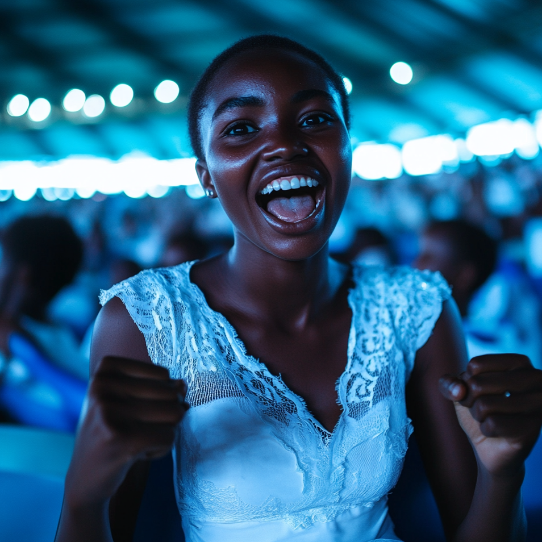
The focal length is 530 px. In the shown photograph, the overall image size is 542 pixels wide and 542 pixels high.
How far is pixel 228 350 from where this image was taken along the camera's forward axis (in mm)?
1068

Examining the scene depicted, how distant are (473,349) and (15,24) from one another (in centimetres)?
1190

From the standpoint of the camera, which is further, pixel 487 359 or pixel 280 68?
pixel 280 68

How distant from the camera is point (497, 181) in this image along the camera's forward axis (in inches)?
318

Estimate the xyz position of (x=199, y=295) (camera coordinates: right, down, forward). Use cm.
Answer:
(-15, 5, 114)

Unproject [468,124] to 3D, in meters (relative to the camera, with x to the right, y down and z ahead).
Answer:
(5.22, -3.87, 14.01)

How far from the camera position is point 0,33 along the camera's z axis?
11.1 m

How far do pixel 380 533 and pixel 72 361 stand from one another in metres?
1.43

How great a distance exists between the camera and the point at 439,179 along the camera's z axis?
903 centimetres

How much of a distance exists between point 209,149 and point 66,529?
724 mm

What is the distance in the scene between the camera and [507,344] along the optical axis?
2.45m

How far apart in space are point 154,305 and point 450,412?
0.67 metres

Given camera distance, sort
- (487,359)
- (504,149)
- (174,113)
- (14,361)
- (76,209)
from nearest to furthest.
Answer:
1. (487,359)
2. (14,361)
3. (76,209)
4. (504,149)
5. (174,113)

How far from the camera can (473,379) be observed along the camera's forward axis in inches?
31.9

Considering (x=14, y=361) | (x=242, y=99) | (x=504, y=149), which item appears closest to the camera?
(x=242, y=99)

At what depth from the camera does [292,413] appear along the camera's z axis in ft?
3.31

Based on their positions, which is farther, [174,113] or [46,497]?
[174,113]

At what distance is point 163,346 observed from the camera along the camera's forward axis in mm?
1024

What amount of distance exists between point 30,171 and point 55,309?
15.7 m

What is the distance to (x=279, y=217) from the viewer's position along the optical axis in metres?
1.06

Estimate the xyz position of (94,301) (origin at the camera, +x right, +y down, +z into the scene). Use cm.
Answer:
(-106, 18, 320)

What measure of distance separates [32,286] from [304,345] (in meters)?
1.41

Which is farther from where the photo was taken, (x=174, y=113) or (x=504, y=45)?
(x=174, y=113)
